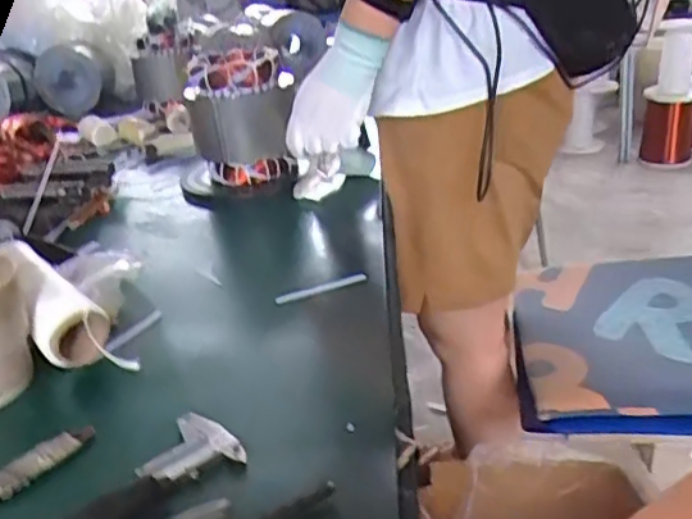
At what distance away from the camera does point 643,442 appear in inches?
41.41

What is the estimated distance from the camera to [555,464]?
945 mm

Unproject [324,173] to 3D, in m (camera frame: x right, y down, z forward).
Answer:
(-0.029, -0.117, 0.986)

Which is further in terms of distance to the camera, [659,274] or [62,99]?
[62,99]

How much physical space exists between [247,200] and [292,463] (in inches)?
23.45

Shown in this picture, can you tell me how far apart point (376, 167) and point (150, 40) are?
2.592 ft

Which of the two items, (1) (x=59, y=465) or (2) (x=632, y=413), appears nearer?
(1) (x=59, y=465)

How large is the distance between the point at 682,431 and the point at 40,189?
3.215ft

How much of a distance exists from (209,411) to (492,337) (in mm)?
830

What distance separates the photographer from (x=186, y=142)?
4.169ft

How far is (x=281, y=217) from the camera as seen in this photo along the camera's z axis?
1.037 meters

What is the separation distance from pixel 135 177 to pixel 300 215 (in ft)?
1.347

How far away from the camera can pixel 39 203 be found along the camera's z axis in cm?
100.1

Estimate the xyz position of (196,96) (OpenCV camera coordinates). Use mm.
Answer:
(-215, -234, 1038)

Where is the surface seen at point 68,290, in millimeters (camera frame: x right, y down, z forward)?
(-260, 29, 677)

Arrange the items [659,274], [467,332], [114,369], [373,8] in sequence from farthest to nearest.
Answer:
1. [659,274]
2. [467,332]
3. [373,8]
4. [114,369]

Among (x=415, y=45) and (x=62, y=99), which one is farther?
(x=62, y=99)

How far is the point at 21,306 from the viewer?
2.077 ft

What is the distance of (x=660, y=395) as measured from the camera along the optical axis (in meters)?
1.057

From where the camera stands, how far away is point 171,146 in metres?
1.280

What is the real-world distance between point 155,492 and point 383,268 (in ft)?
1.366

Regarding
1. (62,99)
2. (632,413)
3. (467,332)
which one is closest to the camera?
(632,413)

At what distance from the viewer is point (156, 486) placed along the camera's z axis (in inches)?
18.34
